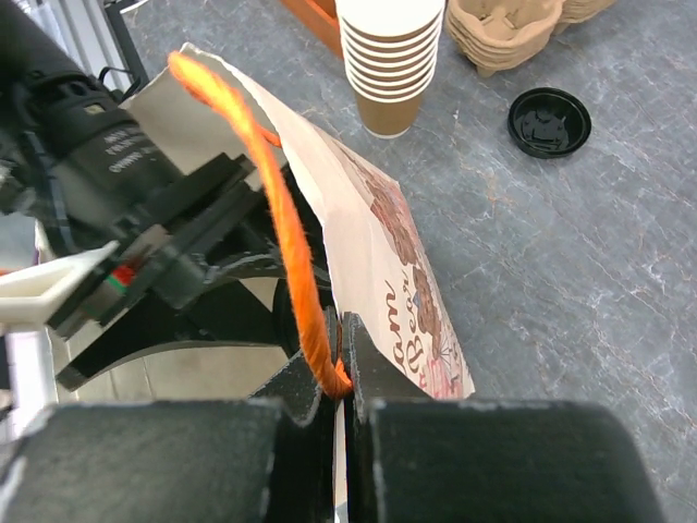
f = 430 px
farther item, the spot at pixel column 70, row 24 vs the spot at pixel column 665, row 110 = the spot at pixel column 70, row 24
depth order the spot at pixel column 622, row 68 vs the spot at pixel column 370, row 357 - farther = the spot at pixel column 622, row 68
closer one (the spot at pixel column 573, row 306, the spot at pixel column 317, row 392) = the spot at pixel column 317, row 392
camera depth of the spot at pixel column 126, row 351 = 7.6 inches
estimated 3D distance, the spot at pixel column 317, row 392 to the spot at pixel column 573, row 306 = 17.1 inches
